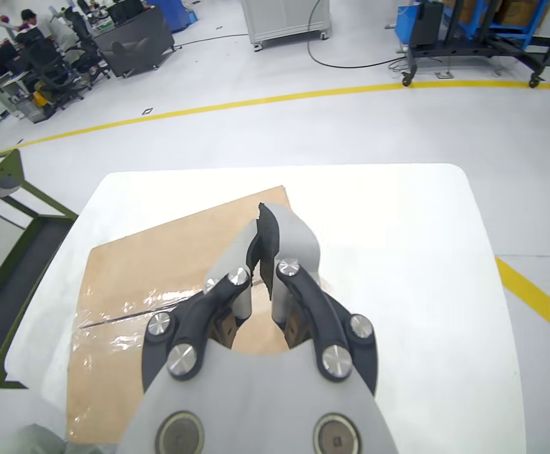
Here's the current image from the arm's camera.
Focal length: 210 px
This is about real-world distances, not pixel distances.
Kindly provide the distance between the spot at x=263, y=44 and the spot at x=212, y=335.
approx. 356.9 cm
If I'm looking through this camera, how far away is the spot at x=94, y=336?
approx. 23.2 cm
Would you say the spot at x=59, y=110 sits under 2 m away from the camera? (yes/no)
no
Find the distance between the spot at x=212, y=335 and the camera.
approx. 7.1 cm
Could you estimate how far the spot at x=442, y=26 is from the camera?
approx. 147.1 cm
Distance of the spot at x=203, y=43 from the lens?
approx. 327.4 cm
